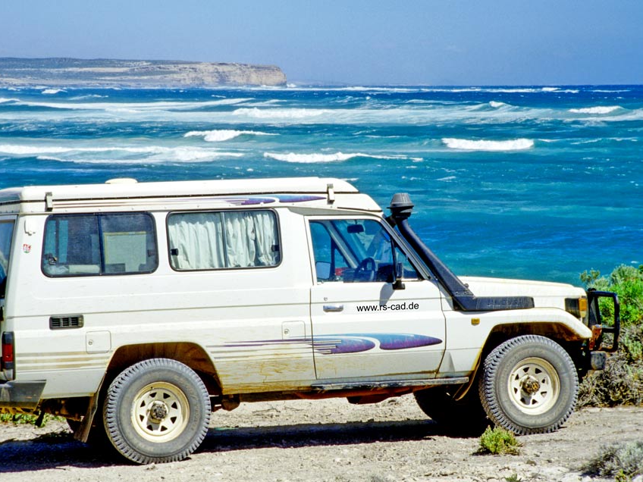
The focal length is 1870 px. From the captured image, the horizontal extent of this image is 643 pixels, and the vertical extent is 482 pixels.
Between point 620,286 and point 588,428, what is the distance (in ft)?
23.3

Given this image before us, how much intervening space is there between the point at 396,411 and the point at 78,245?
6.79m

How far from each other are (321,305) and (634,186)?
5967 centimetres

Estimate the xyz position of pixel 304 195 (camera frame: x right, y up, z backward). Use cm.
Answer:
(-15, 39, -1598)

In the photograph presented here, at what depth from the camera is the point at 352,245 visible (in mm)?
16051

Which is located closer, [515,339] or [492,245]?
[515,339]

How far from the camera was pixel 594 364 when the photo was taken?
672 inches

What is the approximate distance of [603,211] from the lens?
63.0m

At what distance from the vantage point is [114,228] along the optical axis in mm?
15241

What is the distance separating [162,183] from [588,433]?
4.43m

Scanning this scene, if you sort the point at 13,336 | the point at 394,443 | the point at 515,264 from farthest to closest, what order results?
the point at 515,264
the point at 394,443
the point at 13,336

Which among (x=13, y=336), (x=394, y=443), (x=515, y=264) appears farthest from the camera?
(x=515, y=264)

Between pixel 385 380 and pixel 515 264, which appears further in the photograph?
pixel 515 264

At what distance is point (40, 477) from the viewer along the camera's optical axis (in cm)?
1495

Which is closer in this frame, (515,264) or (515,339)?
(515,339)

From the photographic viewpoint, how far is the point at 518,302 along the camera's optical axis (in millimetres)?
16504

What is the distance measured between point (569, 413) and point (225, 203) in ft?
12.4

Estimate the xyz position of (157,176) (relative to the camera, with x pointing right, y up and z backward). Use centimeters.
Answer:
(-696, 272, -7937)

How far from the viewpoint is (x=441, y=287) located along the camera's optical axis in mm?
16152

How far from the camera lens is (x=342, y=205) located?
52.5 feet

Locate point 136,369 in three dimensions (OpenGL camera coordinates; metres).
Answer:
(-1.51, -1.05, -15.22)

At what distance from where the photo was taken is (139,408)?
606 inches

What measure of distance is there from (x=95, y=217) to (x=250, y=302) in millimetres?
1447
